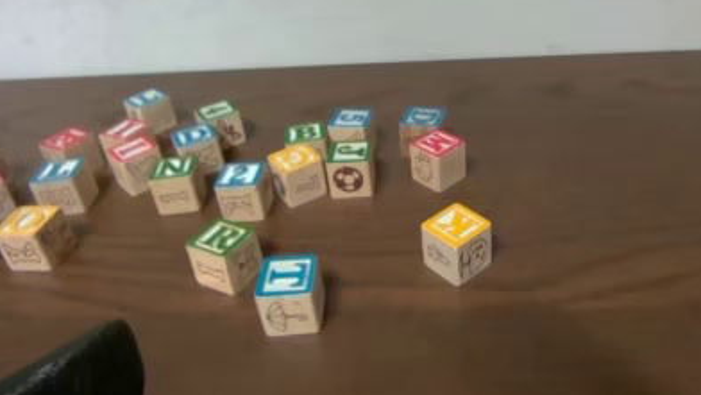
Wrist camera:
The estimated depth of pixel [446, 156] from the camera is 40.0 centimeters.
For pixel [383, 6] versus pixel [549, 290], closer to the camera is pixel [549, 290].
Comparing how far pixel [451, 58] and pixel [245, 392] are from the camera, the farther is pixel [451, 58].
From the viewpoint of this photo, pixel [682, 192] is 37.6 centimeters away.
Pixel [210, 38] appears at a camera distance of 63.1 centimeters.
A string stretched from pixel [383, 6] to pixel [549, 290] would measure 36.7 centimeters.
